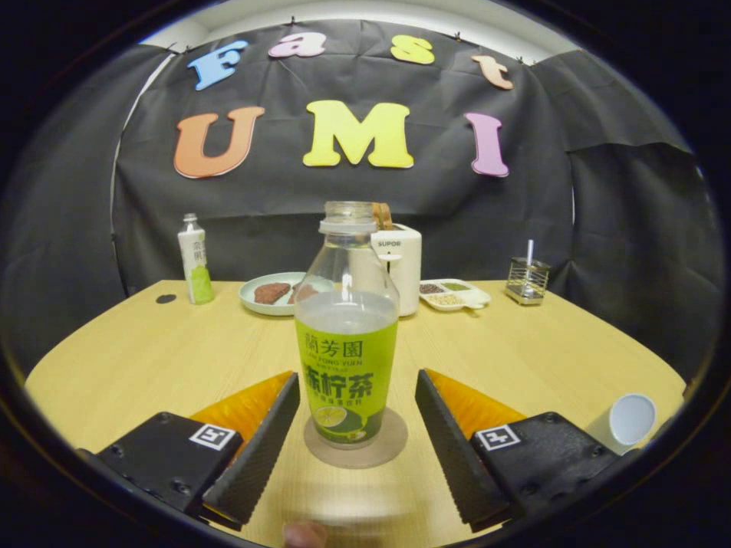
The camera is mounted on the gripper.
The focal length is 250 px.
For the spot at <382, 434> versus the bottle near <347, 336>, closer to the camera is the bottle near <347, 336>.
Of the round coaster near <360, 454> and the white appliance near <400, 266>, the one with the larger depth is the white appliance.
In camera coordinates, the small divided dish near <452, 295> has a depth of 0.50m.
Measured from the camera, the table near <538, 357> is 0.28m away.
